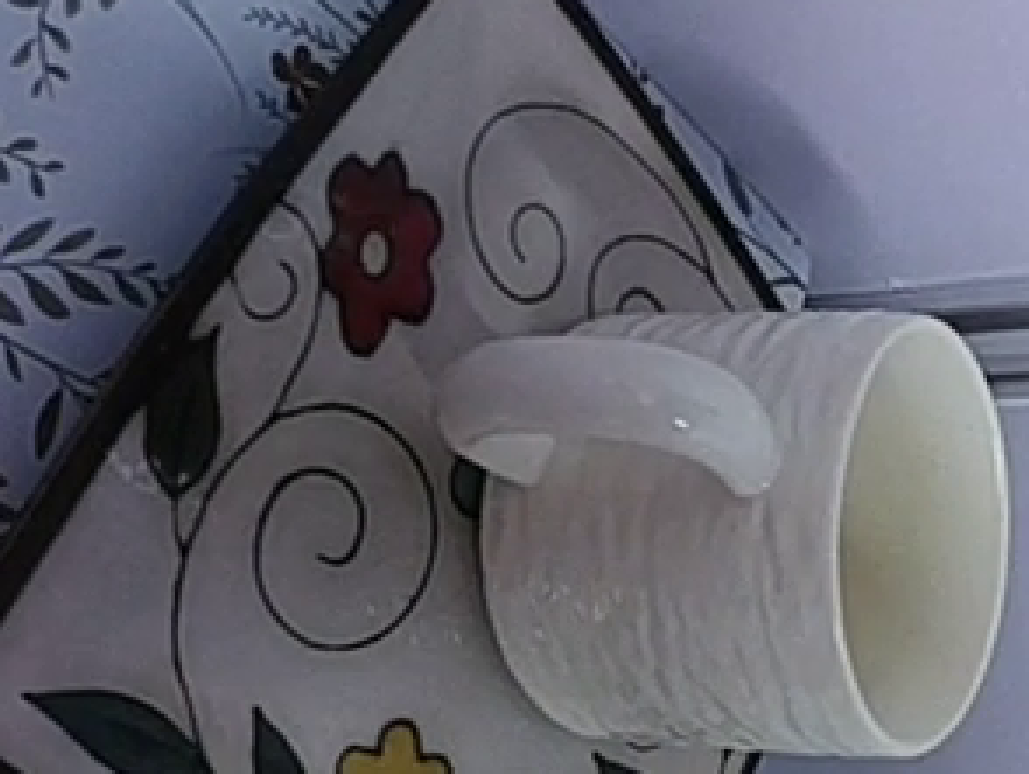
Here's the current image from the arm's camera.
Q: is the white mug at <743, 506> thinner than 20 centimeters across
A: yes
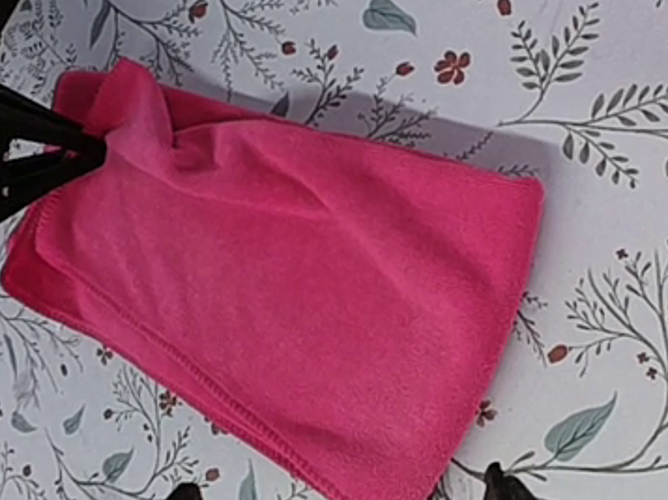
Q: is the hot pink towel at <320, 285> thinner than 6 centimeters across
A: no
